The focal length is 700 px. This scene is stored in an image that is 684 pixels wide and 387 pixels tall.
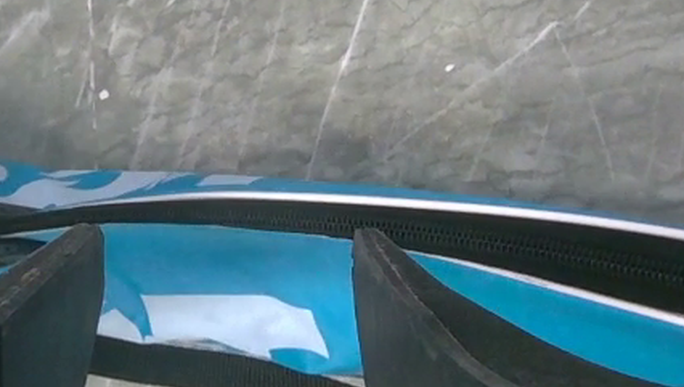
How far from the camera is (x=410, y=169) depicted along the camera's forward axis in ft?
1.07

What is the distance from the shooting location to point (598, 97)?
29.6 centimetres

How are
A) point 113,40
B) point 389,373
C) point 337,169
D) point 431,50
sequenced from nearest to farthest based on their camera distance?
point 389,373 < point 431,50 < point 337,169 < point 113,40

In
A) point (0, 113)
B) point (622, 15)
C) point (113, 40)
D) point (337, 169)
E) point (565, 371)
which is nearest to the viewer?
point (565, 371)

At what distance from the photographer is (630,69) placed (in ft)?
0.95

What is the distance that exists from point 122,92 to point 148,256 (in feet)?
0.50

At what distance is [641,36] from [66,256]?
24.9 cm

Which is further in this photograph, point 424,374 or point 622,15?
point 622,15

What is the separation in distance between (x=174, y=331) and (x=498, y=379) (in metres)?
0.24

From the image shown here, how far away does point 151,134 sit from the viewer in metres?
0.38

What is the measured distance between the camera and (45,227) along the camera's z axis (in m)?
0.25

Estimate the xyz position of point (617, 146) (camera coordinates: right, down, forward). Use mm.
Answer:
(109, -19, 294)

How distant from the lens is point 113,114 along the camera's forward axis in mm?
393

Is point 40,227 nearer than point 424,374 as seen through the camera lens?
No

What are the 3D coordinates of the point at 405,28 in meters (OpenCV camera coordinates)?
(0.028, -0.076, 0.324)

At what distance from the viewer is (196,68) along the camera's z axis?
36.9 cm

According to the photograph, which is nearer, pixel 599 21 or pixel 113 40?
pixel 599 21

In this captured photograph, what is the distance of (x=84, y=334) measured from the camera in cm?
12.6

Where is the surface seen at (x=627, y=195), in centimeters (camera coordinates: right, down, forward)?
(11.2, 0.0, 29.5)

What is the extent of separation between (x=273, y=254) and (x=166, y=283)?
51 millimetres

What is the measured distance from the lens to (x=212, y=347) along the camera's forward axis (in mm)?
293

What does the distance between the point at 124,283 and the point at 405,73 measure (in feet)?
0.52
